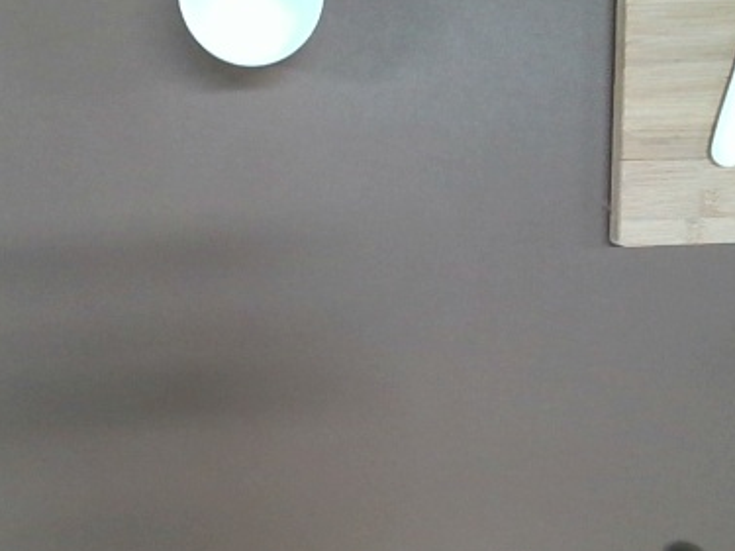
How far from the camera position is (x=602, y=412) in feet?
1.75

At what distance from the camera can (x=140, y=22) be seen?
471 mm

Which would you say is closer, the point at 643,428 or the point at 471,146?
the point at 471,146

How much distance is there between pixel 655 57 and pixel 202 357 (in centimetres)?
34.6

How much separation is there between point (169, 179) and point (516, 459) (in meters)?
0.30

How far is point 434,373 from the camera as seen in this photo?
1.707 feet

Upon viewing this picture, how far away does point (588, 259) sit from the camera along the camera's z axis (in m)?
0.51

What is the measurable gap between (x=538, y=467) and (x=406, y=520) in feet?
0.33

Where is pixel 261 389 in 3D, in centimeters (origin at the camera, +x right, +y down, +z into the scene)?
(-7.3, 7.8, 51.5)

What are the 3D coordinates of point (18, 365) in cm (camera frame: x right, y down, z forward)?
(-23.9, 6.2, 50.2)

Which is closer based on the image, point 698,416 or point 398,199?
point 398,199

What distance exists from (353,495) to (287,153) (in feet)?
0.79

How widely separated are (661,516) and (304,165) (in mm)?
353

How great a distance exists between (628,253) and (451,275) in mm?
117

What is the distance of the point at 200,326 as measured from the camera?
505 millimetres

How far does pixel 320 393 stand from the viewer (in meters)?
0.52

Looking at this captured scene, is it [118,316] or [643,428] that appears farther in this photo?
[643,428]

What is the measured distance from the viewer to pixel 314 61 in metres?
0.48

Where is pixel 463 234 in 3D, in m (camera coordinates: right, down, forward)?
(0.062, -0.027, 0.506)

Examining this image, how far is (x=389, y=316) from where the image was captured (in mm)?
512

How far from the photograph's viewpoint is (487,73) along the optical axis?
1.605 feet
